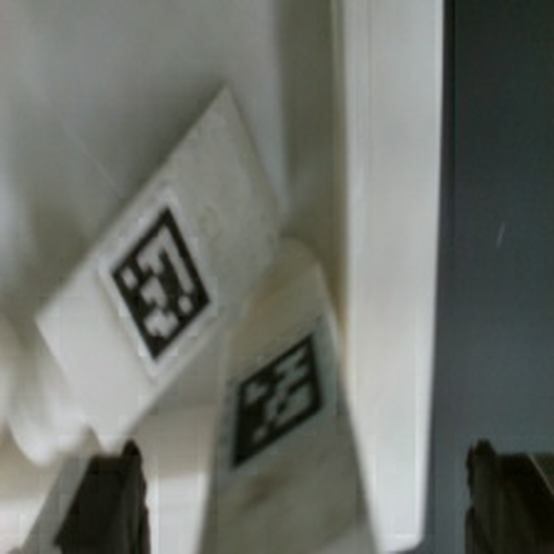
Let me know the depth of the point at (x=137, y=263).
10.8 cm from the camera.

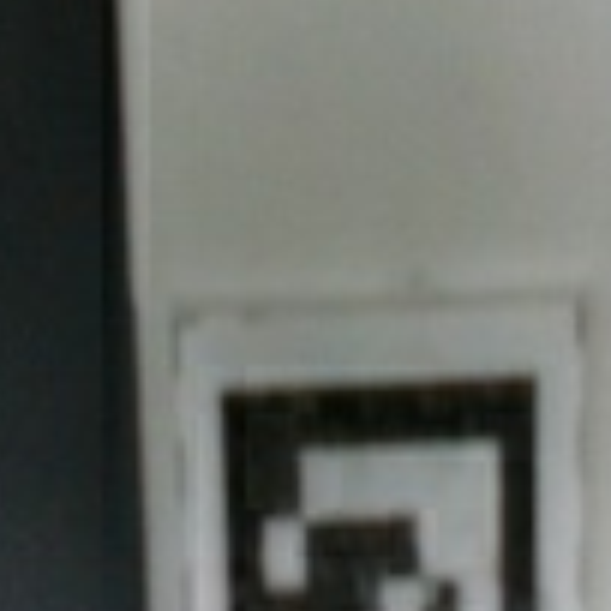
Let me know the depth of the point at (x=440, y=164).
5.4 cm from the camera.

